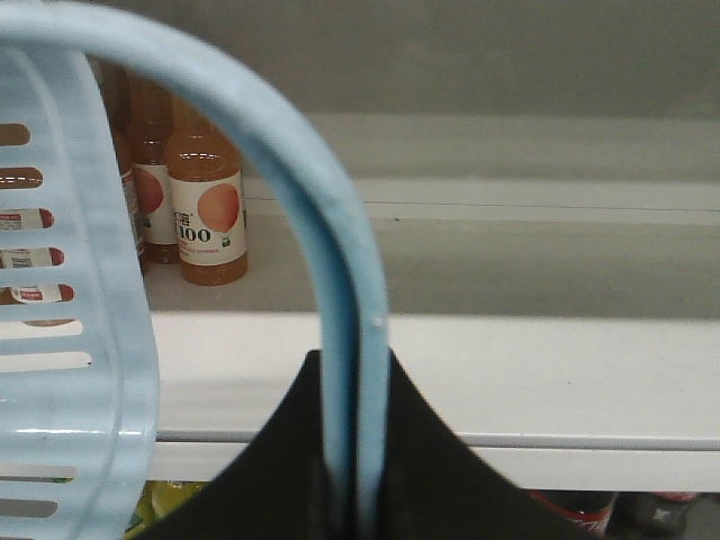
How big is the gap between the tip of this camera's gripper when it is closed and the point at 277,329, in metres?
0.330

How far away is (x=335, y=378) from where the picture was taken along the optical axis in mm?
92

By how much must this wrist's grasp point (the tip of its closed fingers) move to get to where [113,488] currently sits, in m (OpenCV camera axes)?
(-0.092, 0.063, 0.098)

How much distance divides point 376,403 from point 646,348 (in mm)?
428

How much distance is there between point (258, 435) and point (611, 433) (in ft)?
1.176

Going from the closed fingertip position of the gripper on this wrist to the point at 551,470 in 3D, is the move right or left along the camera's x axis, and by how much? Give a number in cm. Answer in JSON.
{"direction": "right", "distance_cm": 13.4}

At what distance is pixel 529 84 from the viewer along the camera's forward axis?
59.5 cm

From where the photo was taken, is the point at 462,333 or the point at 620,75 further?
the point at 620,75

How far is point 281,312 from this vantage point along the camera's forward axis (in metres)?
0.465

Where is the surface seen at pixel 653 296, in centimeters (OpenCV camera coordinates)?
(27.7, 4.2, 51.3)

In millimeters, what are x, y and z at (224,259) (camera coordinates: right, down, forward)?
(-110, 9, 491)

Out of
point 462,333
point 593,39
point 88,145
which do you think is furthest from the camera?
point 593,39

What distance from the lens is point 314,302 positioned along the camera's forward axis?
1.578 ft

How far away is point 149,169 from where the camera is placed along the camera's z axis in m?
0.484

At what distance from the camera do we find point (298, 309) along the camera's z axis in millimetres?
470

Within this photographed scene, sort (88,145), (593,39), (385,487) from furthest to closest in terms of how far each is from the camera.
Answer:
(593,39), (88,145), (385,487)

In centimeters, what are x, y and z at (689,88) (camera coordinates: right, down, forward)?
(35.6, -17.0, 58.8)

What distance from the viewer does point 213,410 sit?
0.367m

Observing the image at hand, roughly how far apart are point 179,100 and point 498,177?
1.234 feet

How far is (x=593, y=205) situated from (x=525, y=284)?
19.6 cm

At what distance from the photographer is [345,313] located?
88 millimetres

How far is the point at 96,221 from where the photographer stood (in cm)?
21.2

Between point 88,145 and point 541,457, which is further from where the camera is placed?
point 541,457

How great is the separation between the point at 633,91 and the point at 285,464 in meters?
0.637

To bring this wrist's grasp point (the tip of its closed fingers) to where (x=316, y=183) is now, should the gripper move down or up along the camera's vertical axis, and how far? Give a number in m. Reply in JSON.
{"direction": "up", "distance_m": 0.040}

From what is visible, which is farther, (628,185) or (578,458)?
(628,185)

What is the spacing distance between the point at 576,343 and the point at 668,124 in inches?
12.30
